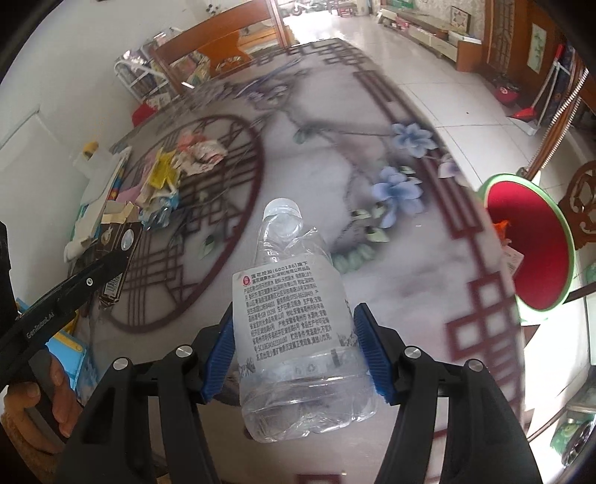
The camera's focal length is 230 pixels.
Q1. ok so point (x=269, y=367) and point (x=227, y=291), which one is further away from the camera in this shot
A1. Point (x=227, y=291).

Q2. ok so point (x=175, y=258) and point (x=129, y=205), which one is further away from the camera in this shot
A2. Point (x=175, y=258).

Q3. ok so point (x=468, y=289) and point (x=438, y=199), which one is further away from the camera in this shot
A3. Point (x=438, y=199).

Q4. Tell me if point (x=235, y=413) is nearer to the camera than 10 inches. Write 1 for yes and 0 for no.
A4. 1

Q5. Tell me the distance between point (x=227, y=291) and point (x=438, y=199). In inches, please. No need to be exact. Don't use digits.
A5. Nine inches.

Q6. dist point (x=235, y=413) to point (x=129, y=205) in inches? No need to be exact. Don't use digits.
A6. Nine inches.

